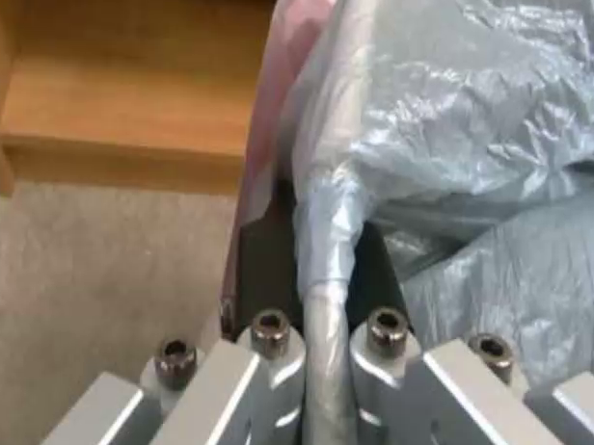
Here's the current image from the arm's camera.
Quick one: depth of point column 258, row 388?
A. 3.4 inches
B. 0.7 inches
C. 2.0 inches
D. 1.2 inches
A. 3.4 inches
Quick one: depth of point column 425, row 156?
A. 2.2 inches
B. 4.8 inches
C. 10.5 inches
B. 4.8 inches
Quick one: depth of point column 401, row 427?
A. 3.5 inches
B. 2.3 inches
A. 3.5 inches
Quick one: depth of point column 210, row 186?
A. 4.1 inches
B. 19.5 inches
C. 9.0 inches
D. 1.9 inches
B. 19.5 inches
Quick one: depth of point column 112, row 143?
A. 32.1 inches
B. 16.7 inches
B. 16.7 inches
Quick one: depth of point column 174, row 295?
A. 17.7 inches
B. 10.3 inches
A. 17.7 inches
